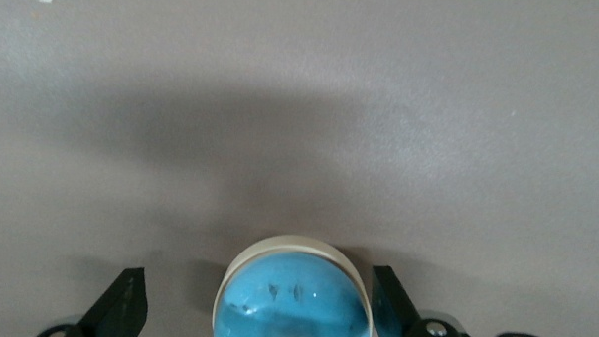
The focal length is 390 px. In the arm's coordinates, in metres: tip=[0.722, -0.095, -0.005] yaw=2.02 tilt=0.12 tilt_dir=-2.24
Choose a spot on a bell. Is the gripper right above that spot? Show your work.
Bell: at (291, 305)
Going straight down, the gripper lands at: (258, 273)
Offset right in the picture ≈ 0.015 m
Offset up in the picture ≈ 0.003 m
Picture right, in the arm's axes = (cos(yaw), sin(yaw)) = (cos(2.02), sin(2.02)) = (-0.434, 0.901)
Picture up, in the arm's axes = (-sin(yaw), cos(yaw)) = (-0.901, -0.434)
Move = offset right × picture right + offset up × picture up = 0.015 × (-0.434, 0.901) + 0.003 × (-0.901, -0.434) = (-0.009, 0.012) m
Goal = tip + move = (0.722, -0.095) + (-0.009, 0.012) = (0.713, -0.083) m
Length of the move = √((-0.009)² + 0.012²) = 0.015 m
Lined up (within 0.02 m)? 0.015 < 0.02, so yes
